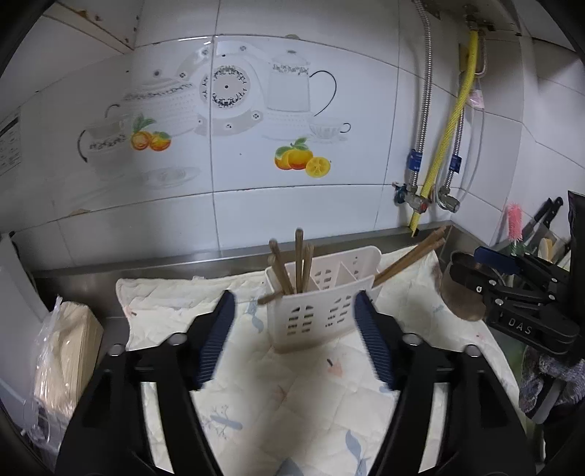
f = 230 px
depth of the point at [445, 173] (centimeters): 45.0
pixel of the cream plastic utensil caddy: [322, 311]
est. distance the point at [203, 301] to the point at [416, 384] (centimeters): 38.0
